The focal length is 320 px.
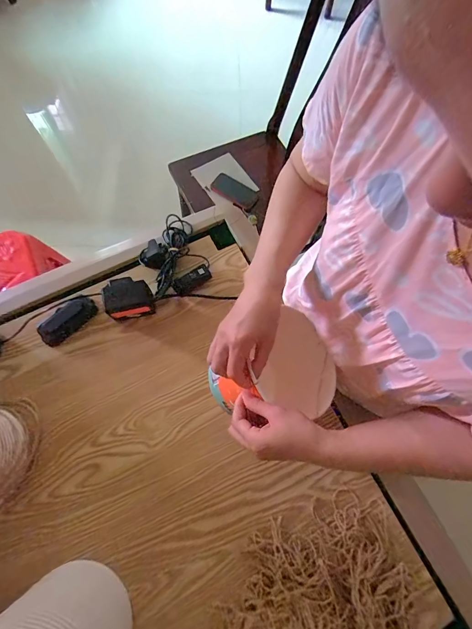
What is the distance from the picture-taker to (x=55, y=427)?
55.6cm

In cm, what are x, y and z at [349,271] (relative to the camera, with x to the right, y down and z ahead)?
(12.2, -4.6, 34.5)

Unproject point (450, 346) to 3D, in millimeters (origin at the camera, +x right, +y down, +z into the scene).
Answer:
(186, 28, 280)

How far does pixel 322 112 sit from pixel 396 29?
9.4cm

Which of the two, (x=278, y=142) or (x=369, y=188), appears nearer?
(x=369, y=188)

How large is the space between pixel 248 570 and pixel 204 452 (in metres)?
0.179

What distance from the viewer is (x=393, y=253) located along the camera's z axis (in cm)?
29.5

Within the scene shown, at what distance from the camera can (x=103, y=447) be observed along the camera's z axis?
54.7 cm

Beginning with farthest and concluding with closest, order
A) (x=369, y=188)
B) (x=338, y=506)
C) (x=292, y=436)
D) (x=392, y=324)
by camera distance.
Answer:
(x=338, y=506) > (x=292, y=436) > (x=392, y=324) > (x=369, y=188)

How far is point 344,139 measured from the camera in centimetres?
29.4

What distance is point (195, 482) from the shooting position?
20.97 inches

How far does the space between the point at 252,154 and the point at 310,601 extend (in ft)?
3.928

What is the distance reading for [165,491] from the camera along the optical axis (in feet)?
1.731

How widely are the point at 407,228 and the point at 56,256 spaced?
97.7 cm

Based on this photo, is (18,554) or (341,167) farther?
(18,554)

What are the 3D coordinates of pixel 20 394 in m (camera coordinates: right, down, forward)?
(-0.380, 0.141, 0.570)

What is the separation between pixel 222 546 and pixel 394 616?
0.256 metres

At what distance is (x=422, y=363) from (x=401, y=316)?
4.8cm

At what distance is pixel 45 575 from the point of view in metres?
0.479

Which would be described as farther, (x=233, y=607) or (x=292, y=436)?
(x=233, y=607)

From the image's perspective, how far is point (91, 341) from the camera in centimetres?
60.8

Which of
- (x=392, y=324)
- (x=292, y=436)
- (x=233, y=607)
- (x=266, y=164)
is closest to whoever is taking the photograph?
(x=392, y=324)

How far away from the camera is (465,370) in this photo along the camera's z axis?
27.7 centimetres
